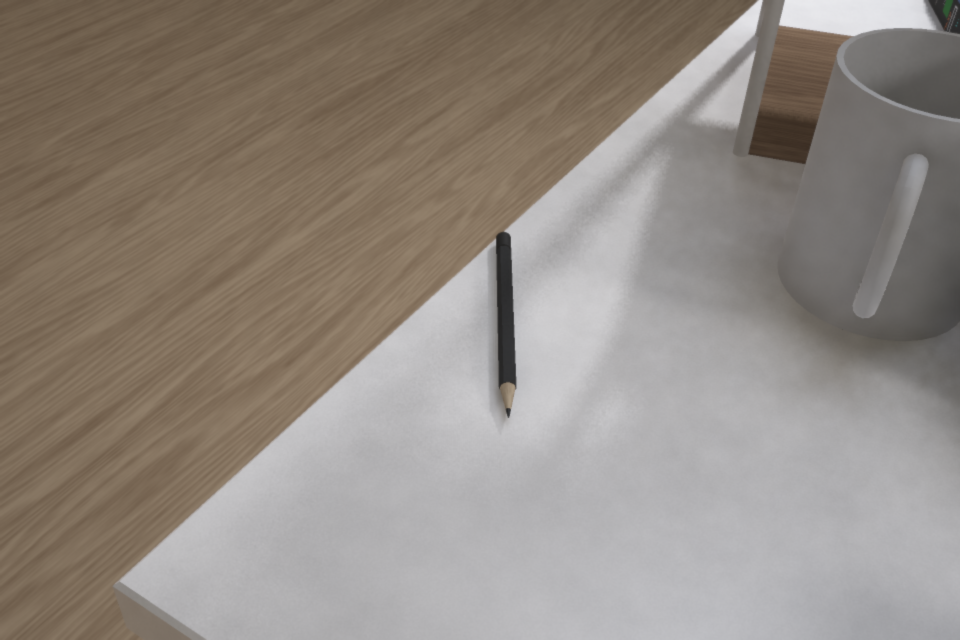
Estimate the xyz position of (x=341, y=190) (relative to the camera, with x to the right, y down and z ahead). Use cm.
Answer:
(-27.5, -25.7, 196.4)

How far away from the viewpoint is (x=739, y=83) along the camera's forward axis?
2.175 ft

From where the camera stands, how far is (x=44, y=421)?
1.46m

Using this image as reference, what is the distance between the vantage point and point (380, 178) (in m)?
2.00

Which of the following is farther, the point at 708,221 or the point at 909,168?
the point at 708,221

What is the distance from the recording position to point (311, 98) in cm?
225.2

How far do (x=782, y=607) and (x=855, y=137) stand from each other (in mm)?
200

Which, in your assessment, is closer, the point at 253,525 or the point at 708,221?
the point at 253,525

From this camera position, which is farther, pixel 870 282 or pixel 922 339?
pixel 922 339

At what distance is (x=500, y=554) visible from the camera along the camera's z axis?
0.36 meters

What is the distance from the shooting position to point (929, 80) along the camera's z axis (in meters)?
0.47

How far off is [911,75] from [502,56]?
2.06m

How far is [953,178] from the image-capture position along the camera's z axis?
1.336 feet

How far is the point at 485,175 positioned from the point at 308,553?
1.71 metres

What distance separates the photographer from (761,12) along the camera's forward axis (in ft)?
2.33

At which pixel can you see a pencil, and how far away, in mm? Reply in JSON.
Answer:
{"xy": [505, 321], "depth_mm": 454}

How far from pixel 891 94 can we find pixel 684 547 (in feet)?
0.84

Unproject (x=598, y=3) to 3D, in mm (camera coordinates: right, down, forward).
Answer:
(326, -872, 2730)
